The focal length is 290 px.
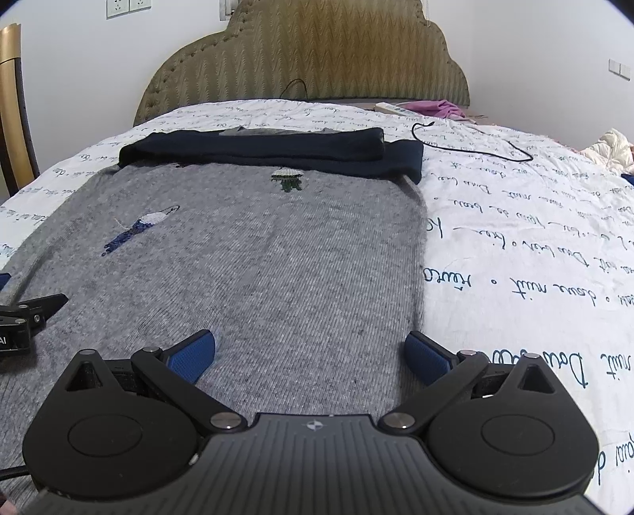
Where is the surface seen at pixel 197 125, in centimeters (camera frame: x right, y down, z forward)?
(-25.6, -31.0, 57.0)

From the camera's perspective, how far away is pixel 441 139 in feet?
1.664

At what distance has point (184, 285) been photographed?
16.6cm

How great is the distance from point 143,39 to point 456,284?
3.938 ft

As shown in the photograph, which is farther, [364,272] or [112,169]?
[112,169]

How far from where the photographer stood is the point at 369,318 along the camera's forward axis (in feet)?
0.503

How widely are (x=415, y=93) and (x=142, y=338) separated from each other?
182.4cm

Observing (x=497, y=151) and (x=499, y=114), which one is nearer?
(x=497, y=151)

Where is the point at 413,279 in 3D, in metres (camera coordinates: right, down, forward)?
(0.063, 0.010, 0.179)

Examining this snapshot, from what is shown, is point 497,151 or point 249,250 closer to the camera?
point 249,250

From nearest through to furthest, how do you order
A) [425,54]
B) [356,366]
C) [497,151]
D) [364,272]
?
[356,366] → [364,272] → [497,151] → [425,54]

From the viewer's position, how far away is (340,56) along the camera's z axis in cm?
110.6

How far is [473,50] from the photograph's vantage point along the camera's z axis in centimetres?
150.8

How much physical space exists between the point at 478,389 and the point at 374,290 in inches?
3.79

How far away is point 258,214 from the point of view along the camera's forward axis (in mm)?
237

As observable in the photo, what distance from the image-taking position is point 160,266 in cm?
17.9

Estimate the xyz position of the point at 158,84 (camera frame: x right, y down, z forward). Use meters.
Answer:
(-0.552, -0.644, 0.806)

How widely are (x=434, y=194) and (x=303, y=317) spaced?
8.59 inches

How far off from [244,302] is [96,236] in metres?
0.176

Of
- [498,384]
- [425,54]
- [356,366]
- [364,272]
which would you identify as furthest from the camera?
[425,54]

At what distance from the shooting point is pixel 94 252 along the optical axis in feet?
0.639

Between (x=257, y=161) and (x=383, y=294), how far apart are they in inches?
9.81

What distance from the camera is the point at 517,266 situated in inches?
7.53
